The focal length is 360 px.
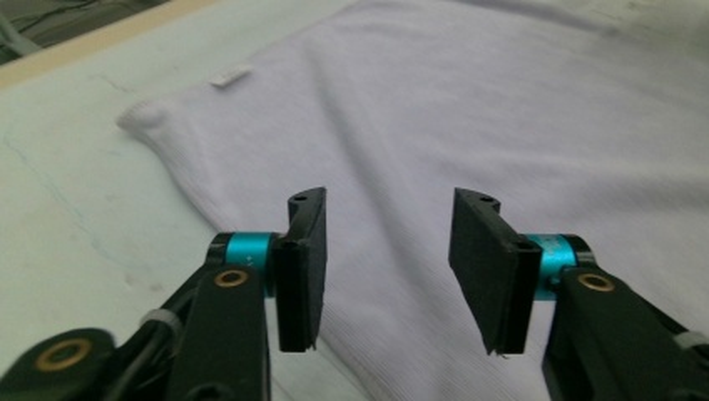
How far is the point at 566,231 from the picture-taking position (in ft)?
0.62

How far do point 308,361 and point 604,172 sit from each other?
0.647 feet

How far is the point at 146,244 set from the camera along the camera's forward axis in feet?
0.58

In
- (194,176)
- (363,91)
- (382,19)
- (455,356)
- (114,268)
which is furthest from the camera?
(382,19)

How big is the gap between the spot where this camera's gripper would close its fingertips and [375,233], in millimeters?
72

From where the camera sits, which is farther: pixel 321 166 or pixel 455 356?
pixel 321 166

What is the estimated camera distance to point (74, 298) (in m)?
0.16

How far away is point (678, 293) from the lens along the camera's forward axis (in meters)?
0.17

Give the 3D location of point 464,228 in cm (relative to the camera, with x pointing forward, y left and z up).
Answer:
(9.7, -2.9, -0.7)

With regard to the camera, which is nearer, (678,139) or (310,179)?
(310,179)

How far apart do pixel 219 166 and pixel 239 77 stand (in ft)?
0.28

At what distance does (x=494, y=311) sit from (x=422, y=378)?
0.267ft

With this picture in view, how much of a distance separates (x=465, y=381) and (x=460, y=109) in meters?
0.17

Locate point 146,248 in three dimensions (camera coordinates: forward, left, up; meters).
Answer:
(0.177, 0.102, -0.023)

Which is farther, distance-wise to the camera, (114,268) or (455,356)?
(114,268)

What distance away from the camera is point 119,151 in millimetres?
216

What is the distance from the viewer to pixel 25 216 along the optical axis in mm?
187

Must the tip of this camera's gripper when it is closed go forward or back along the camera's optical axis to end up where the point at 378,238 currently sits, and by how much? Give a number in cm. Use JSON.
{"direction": "forward", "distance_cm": 6.9}

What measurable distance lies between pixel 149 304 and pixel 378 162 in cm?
13.6

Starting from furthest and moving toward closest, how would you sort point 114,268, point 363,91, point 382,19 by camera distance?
point 382,19 → point 363,91 → point 114,268

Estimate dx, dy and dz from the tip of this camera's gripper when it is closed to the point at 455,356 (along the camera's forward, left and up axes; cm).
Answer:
(3.6, -3.2, -5.7)

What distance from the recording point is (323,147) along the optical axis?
0.22 meters

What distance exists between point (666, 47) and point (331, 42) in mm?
278

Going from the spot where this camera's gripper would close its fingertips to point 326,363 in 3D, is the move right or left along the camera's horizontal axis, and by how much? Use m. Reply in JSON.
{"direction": "left", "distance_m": 0.021}

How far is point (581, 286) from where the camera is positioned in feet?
0.22

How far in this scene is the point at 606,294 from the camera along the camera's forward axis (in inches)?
2.58

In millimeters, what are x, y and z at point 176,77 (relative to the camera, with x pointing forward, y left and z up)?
(261, 129, 89)
